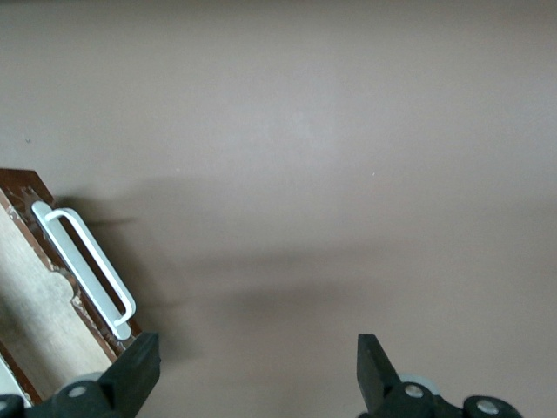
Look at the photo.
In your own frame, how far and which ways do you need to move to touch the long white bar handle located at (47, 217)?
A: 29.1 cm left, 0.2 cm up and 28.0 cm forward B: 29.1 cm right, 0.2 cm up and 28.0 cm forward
A
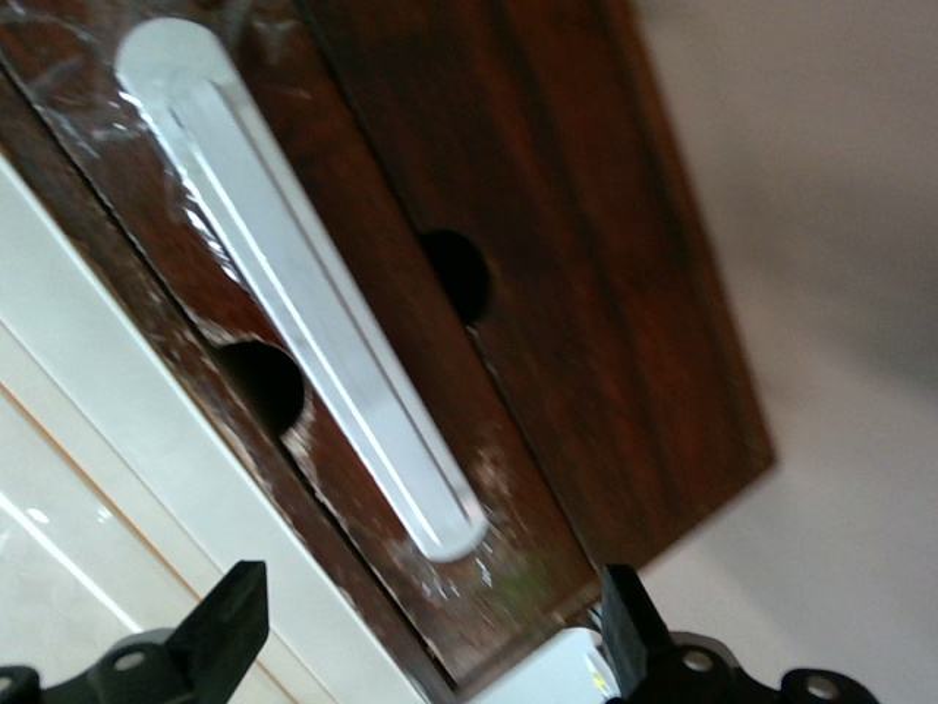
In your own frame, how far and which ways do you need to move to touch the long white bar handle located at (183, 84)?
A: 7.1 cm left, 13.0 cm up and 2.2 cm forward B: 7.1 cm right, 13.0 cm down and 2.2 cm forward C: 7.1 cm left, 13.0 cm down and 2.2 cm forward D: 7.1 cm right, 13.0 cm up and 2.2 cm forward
A
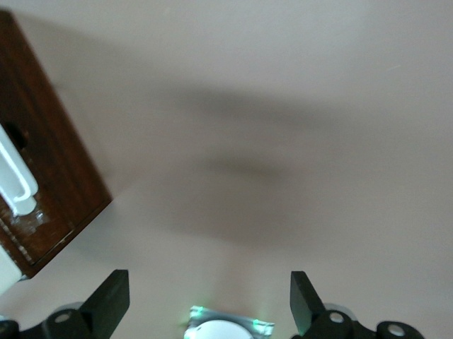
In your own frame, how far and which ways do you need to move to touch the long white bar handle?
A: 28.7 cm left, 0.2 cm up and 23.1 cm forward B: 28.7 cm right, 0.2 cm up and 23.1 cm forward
A
